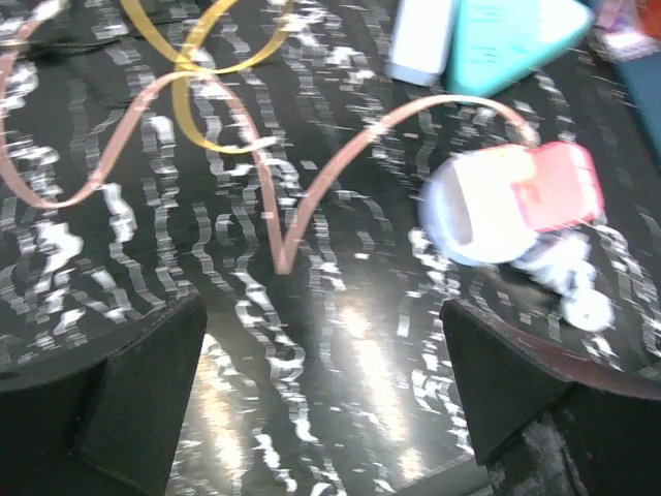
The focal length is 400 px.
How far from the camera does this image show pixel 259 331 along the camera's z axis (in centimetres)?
34.1

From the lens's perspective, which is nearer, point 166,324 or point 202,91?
point 166,324

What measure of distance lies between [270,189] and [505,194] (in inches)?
8.14

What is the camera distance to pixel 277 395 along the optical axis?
336 millimetres

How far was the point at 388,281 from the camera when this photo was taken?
361 millimetres

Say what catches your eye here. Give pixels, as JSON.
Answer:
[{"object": "yellow cable", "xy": [182, 101]}, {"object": "pinkish cable", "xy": [341, 156]}]

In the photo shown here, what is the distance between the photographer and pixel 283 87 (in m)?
0.374

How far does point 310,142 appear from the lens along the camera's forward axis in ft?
1.212

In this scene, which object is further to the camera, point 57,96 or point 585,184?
point 57,96

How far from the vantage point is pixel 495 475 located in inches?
4.14

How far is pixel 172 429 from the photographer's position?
0.116 m

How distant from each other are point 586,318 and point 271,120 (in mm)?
337

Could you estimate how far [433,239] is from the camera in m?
0.362

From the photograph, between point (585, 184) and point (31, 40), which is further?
point (31, 40)

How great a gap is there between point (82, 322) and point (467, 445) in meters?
0.342

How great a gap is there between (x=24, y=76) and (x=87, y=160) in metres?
0.093

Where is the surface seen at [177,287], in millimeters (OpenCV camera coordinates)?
(-130, 30, 338)

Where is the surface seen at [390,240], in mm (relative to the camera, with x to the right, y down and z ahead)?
(53, -10, 366)
